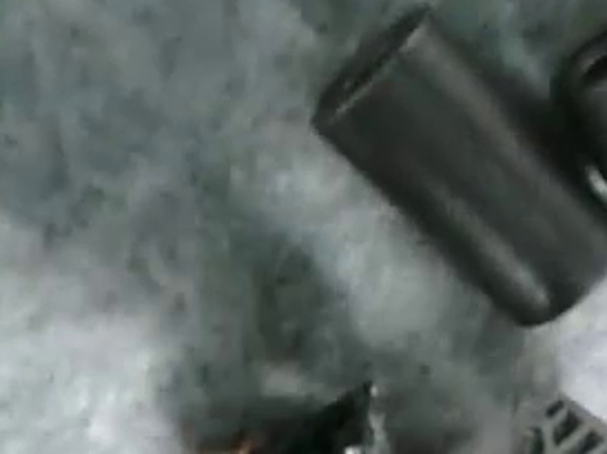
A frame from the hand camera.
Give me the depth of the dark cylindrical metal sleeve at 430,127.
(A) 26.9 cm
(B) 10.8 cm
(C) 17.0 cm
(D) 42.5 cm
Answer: (B)
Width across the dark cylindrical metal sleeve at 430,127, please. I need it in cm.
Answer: 1.7 cm
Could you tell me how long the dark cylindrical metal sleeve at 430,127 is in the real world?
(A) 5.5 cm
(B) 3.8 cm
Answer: (B)
